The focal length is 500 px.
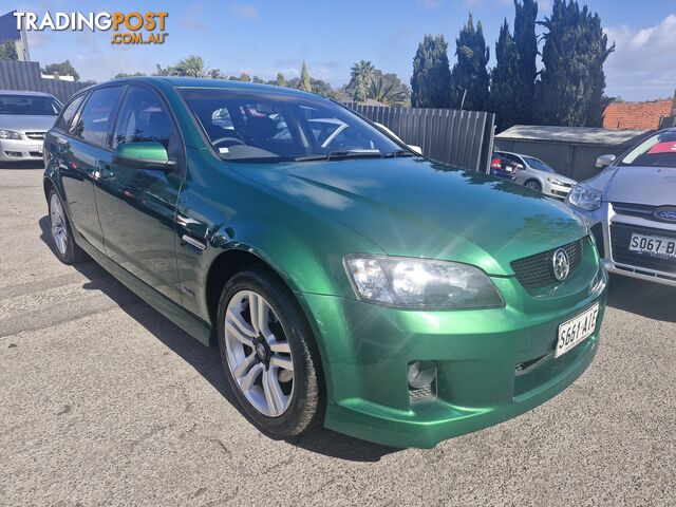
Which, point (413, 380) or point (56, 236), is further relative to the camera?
point (56, 236)

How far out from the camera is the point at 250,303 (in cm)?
218

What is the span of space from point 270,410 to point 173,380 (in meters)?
0.77

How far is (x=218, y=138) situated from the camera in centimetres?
262

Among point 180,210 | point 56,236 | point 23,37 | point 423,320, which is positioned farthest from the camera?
point 23,37

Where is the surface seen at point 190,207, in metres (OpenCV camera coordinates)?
(-0.72, -0.22, 2.41)

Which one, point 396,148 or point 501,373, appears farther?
point 396,148

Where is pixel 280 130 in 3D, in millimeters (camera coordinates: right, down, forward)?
(-347, -742, 2988)

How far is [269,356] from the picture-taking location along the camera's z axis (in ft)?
7.14

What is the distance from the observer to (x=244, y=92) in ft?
10.5

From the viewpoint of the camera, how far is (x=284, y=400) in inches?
82.9

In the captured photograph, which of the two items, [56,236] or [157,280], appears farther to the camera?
[56,236]

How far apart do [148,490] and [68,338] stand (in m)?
1.63

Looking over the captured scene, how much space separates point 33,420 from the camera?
2.30 metres

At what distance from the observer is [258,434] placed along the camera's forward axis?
2234 millimetres

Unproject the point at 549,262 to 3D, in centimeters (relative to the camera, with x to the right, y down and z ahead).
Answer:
(88, 4, 207)

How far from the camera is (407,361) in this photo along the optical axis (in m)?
1.74

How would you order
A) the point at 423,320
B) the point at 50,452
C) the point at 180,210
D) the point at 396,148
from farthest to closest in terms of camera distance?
the point at 396,148 → the point at 180,210 → the point at 50,452 → the point at 423,320

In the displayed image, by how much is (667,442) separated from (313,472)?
5.29 ft

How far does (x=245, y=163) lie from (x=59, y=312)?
6.72 ft

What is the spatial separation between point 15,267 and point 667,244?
17.5 ft

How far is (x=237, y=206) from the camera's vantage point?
220 centimetres

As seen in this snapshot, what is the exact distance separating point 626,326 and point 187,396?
3.00 metres
